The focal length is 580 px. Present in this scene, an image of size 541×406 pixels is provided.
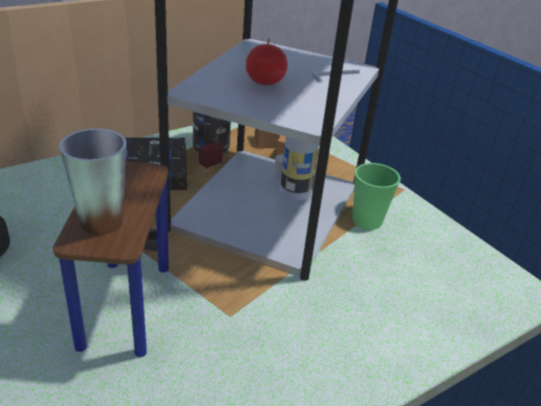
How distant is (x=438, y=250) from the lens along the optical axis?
938 millimetres

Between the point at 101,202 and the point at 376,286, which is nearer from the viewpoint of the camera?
the point at 101,202

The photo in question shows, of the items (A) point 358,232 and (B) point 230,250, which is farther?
(A) point 358,232

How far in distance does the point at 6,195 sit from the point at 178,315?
40.8 cm

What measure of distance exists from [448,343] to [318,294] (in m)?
0.186

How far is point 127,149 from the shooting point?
3.497ft

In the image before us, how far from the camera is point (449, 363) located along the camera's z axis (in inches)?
29.41

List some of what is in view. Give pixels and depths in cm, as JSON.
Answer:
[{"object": "cup", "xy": [96, 177], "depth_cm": 58.3}, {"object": "block", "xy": [210, 154], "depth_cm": 107.5}, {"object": "bottle", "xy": [297, 169], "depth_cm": 96.3}]

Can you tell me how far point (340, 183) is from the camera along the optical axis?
105.4cm

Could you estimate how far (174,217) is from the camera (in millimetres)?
930

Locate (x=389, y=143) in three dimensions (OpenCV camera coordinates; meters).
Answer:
(0.293, -0.147, 1.434)

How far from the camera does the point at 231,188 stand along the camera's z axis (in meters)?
1.013

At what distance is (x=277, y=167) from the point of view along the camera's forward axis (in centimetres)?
104.2

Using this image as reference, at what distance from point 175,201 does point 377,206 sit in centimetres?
34.1

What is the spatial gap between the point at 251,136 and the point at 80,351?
622mm

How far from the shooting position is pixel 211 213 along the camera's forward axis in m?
0.947

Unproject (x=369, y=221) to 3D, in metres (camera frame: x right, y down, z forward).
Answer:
(0.163, 0.030, 0.956)

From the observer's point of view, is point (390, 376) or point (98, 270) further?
point (98, 270)
